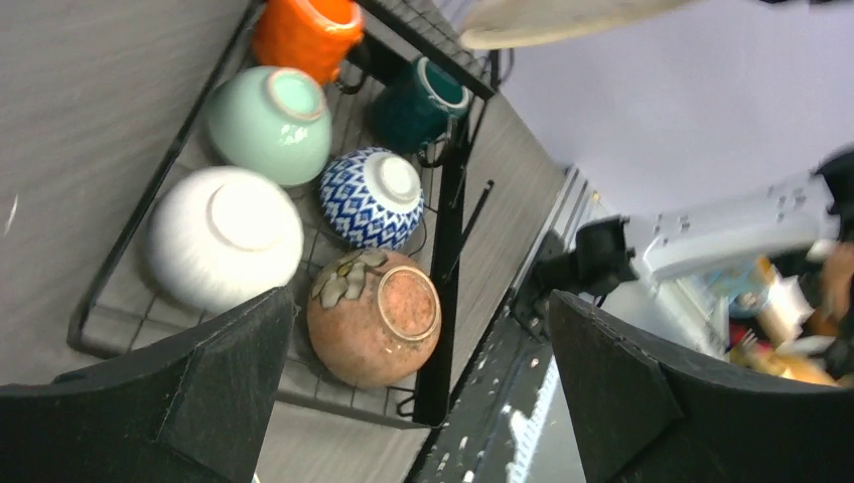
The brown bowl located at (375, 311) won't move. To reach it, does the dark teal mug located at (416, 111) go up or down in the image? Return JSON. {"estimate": "down"}
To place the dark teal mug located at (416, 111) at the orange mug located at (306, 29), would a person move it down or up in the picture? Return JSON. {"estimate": "up"}
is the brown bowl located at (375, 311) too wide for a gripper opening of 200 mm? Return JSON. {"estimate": false}
